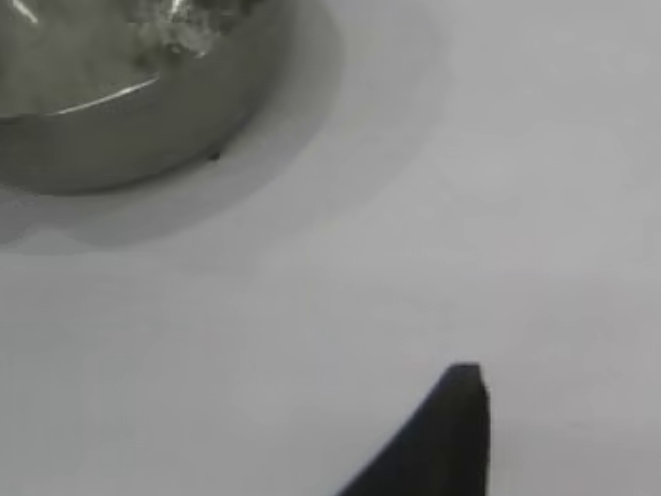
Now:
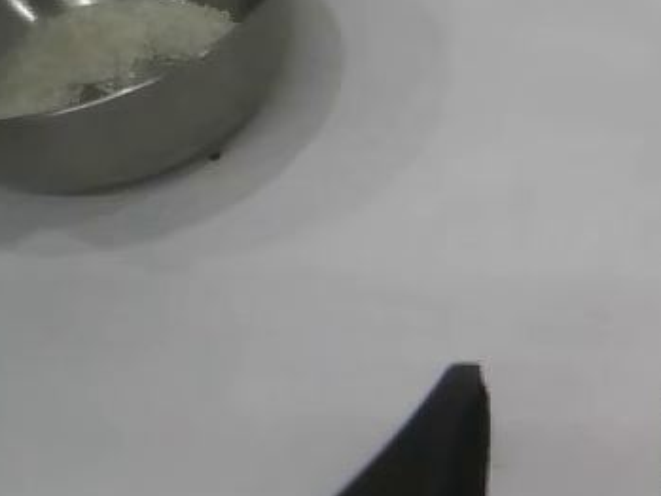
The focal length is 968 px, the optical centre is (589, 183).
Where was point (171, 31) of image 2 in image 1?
[171, 33]
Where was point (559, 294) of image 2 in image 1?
[559, 294]
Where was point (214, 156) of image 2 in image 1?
[214, 156]
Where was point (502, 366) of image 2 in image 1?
[502, 365]
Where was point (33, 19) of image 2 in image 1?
[34, 21]
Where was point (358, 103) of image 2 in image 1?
[359, 103]
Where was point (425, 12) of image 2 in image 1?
[425, 12]
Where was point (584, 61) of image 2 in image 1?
[584, 61]
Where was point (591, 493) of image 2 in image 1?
[590, 493]
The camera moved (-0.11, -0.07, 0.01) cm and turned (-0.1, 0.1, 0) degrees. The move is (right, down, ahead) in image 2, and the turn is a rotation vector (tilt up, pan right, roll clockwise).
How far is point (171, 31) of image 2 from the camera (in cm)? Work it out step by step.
In image 1: (171, 33)
Lens distortion: small
Without the rotation = (171, 33) rotated by (0.1, -0.1, 0) degrees = (169, 31)
Shift in x = 169 - 171 = -2 px, too small to triangulate
Depth by eye ≈ 48.4 cm
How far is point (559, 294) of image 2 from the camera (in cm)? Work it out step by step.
In image 1: (559, 294)
Lens distortion: small
Without the rotation = (559, 294) rotated by (0.1, -0.1, 0) degrees = (557, 292)
Shift in x = 557 - 559 = -2 px, too small to triangulate
Depth by eye ≈ 39.3 cm
